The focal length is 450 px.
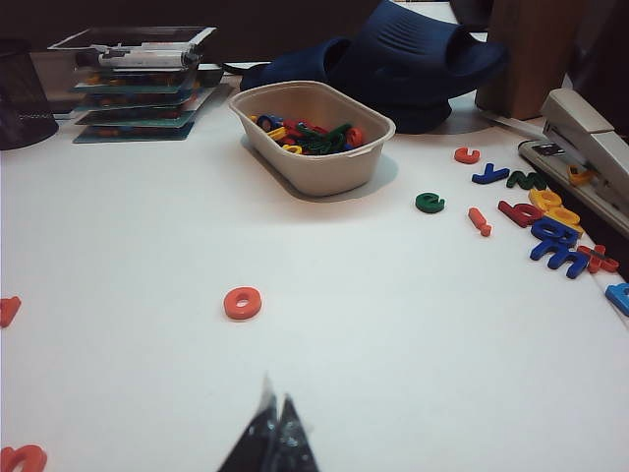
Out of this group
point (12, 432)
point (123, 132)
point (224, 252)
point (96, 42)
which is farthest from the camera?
point (96, 42)

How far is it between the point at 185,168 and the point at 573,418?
0.383 m

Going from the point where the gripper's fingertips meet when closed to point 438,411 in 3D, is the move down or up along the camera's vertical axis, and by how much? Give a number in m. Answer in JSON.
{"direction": "down", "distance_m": 0.053}

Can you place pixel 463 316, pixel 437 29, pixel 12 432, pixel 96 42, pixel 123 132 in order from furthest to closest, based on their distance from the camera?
pixel 96 42, pixel 123 132, pixel 437 29, pixel 463 316, pixel 12 432

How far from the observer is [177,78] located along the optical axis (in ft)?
1.750

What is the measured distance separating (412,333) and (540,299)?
91 mm

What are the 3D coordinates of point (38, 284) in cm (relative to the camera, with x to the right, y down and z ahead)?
(-20.0, 3.6, 32.0)

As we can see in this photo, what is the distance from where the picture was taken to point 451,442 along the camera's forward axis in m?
0.216

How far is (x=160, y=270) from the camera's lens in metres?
0.327

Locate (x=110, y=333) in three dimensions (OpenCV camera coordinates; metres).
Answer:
(-0.131, 0.062, 0.280)

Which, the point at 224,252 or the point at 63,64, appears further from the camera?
the point at 63,64

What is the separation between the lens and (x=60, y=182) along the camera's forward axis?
0.439m

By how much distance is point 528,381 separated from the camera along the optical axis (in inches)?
9.53

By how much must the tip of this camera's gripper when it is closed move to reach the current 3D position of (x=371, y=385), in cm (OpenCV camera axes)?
(3.7, 4.5, 14.7)

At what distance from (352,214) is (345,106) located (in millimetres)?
143

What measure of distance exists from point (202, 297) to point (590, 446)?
0.766ft

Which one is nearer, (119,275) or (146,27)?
(119,275)

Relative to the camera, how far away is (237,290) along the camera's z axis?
0.986 ft

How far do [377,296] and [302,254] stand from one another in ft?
0.229

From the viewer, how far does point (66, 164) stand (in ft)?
1.544

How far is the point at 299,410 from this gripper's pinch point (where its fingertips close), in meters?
0.147

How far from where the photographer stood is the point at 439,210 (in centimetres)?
37.6

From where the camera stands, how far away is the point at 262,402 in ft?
0.777

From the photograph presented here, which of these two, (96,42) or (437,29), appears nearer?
(437,29)

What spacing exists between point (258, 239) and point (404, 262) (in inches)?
4.50

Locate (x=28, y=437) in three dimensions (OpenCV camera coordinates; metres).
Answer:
(-0.147, 0.102, 0.225)

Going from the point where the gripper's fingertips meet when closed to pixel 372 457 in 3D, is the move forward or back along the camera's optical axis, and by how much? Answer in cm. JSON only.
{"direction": "forward", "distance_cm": 11.6}
